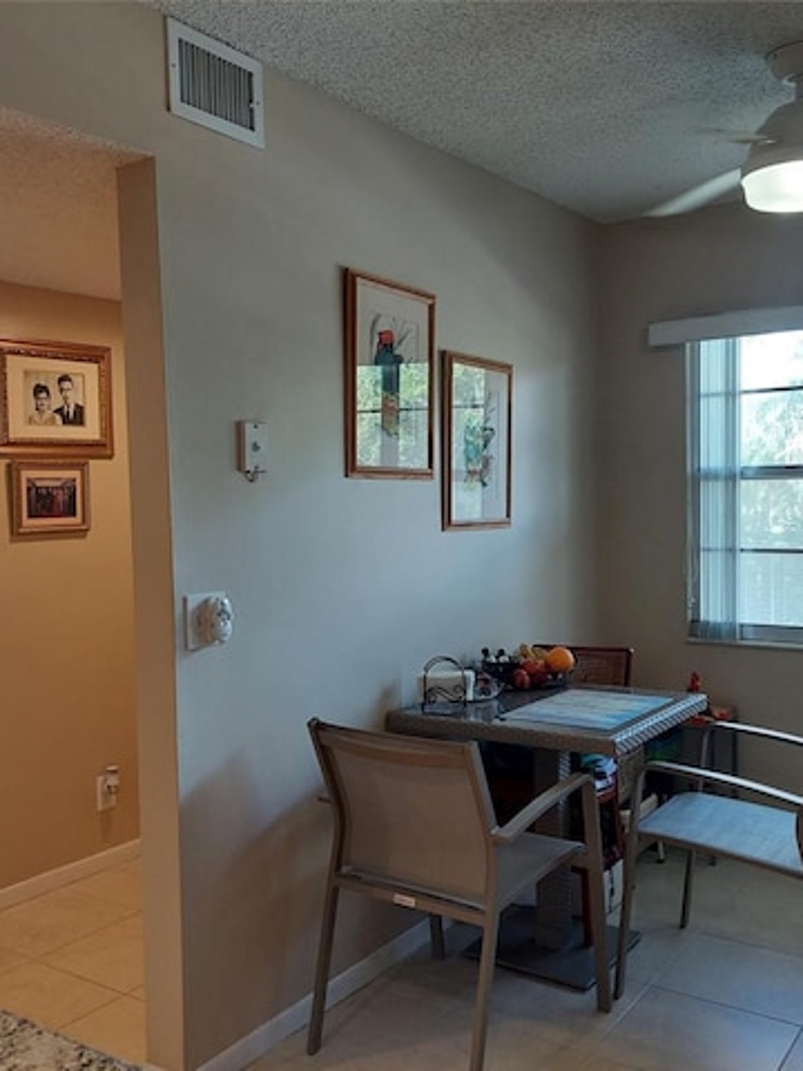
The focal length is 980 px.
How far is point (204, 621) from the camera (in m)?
2.219
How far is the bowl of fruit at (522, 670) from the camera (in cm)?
309.0
